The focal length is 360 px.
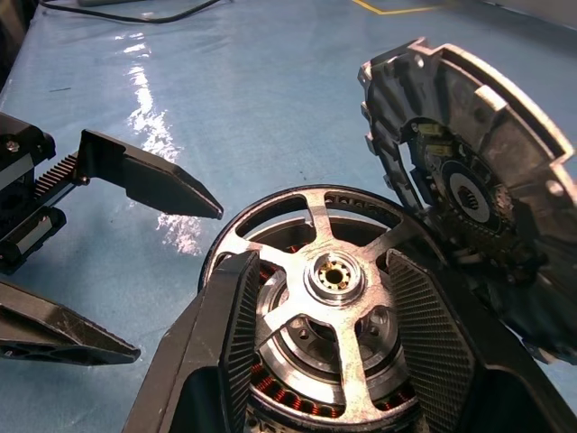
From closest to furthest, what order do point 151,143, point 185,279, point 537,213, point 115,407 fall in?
point 537,213
point 115,407
point 185,279
point 151,143

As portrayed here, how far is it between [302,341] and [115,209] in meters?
0.16

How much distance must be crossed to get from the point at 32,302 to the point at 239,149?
0.17m

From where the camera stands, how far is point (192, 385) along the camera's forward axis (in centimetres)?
6.1

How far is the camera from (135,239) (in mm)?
195

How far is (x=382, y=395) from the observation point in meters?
0.09

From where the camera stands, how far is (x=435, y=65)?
68 millimetres

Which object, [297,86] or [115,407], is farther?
[297,86]

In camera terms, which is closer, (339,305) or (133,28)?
(339,305)

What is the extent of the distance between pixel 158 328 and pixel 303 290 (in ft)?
0.30

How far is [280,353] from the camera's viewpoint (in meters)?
0.10

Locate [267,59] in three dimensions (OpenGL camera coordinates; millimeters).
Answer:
(-18, 167, -374)

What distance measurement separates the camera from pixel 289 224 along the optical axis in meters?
0.12

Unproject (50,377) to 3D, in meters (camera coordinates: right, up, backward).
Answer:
(-0.095, -0.065, -0.143)

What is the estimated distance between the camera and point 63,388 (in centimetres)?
14.1

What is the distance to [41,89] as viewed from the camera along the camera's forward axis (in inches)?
12.70

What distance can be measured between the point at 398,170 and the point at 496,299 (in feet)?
0.14

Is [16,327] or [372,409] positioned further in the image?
[16,327]

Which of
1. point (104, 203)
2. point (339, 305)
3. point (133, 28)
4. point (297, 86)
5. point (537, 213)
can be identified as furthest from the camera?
point (133, 28)

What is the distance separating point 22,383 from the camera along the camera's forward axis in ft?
0.46

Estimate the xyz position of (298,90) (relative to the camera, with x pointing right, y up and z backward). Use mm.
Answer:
(13, 115, -323)

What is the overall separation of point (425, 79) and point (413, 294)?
0.05 metres

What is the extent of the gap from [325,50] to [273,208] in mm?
329
